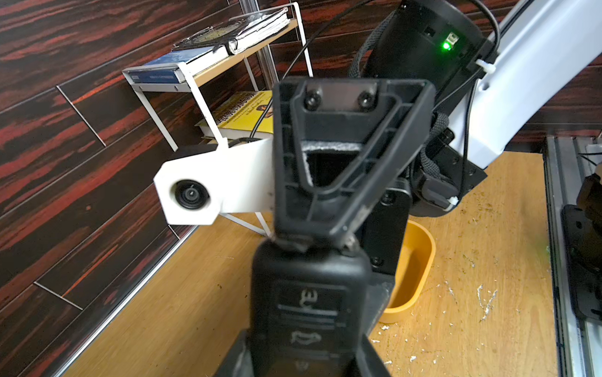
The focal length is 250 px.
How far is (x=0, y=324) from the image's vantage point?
0.39 m

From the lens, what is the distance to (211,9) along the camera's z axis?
2.047ft

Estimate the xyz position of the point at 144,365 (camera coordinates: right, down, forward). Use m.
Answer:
(-0.277, 0.293, 0.423)

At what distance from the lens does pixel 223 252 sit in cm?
56.6

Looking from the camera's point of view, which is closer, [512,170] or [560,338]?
[560,338]

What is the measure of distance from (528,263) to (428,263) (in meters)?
0.17

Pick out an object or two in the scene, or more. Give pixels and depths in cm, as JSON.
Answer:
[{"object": "car key", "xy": [308, 310], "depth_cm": 7.2}]

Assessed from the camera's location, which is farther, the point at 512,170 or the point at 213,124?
the point at 512,170

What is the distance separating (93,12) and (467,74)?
0.57m

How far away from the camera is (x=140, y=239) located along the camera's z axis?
560 millimetres

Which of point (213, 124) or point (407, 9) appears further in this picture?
point (213, 124)

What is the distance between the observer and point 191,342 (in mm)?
434

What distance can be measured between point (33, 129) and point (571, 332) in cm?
82.1

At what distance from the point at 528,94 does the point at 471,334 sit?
1.027 ft

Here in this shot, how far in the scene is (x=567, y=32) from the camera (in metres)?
0.17

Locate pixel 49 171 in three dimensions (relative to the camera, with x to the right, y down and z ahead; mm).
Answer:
(-424, -26, 411)

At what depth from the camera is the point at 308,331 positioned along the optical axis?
0.242 feet

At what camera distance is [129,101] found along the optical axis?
49.6 centimetres
